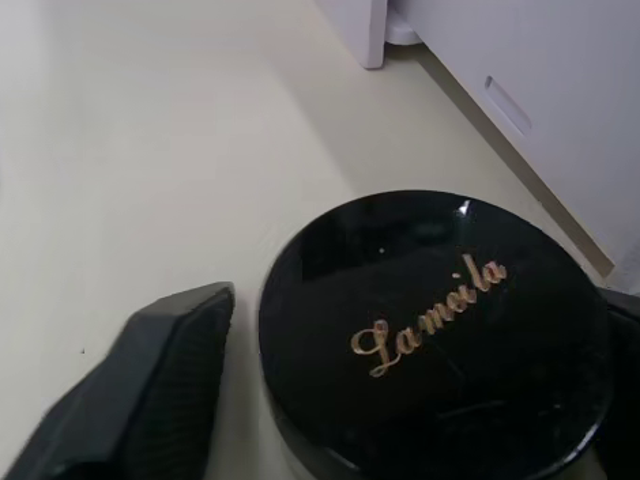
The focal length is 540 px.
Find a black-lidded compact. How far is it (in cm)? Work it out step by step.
Position in the image: (432, 332)
Edges: (265, 379), (607, 352)
Size in pixels = √((607 - 265)² + (379 - 352)²) = 343 px
True size ≈ 4.5 cm
Depth = focal length · true size / size in pixels = 540 · 4.5 / 343 = 7.1 cm
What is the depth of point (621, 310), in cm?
7.8
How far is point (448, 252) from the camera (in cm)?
8.2
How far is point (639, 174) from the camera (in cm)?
9.0
